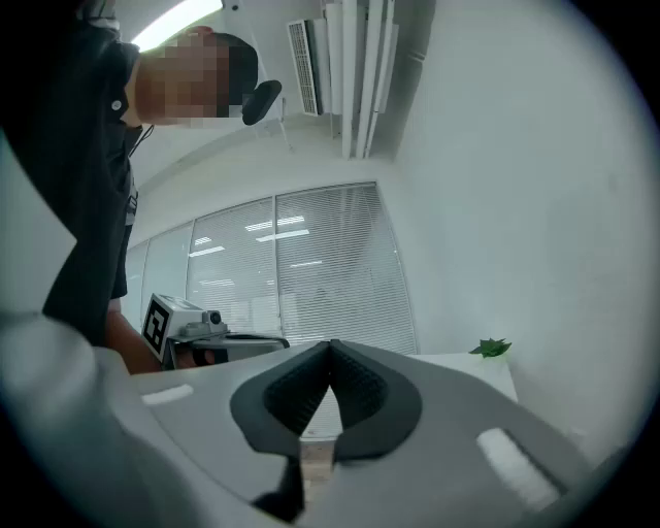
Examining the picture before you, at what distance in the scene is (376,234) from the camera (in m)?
1.450

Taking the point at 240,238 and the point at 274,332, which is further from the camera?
the point at 240,238

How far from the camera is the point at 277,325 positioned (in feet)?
4.168

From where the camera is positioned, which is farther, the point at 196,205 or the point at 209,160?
the point at 209,160

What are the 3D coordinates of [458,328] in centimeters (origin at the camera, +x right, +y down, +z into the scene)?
(98.2, 51.8, 93.6)

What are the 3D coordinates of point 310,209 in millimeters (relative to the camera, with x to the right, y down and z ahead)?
(-195, -529, 1572)

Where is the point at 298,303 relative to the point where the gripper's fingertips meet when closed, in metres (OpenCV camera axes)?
(-0.264, 0.322, 1.211)

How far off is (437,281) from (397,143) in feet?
5.158

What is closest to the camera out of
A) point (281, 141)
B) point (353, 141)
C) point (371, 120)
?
point (371, 120)

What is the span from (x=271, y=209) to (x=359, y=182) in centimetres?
101.2

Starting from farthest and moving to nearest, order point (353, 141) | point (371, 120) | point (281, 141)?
point (281, 141) > point (353, 141) > point (371, 120)

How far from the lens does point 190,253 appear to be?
1.576 m

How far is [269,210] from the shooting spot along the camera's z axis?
1.603 meters

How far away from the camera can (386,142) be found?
177.3cm

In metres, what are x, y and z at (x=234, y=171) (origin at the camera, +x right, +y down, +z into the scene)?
(-1.353, -1.268, 1.845)

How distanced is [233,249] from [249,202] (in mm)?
586

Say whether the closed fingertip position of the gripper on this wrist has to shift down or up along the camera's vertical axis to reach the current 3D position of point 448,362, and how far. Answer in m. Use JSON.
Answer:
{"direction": "down", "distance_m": 0.544}

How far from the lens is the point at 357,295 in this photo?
1.310 metres

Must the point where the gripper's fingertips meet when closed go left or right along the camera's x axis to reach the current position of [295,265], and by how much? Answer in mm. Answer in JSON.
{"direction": "left", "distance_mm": 308}

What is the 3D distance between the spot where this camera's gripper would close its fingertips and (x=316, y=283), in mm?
1265

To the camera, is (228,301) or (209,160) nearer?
(228,301)

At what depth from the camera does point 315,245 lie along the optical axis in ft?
4.776

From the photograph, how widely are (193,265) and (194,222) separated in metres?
0.625

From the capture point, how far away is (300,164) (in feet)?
5.752

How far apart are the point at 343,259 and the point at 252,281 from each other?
0.897 m

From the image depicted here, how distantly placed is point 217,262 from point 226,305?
0.497 metres

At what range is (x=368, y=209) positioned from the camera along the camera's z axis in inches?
60.27
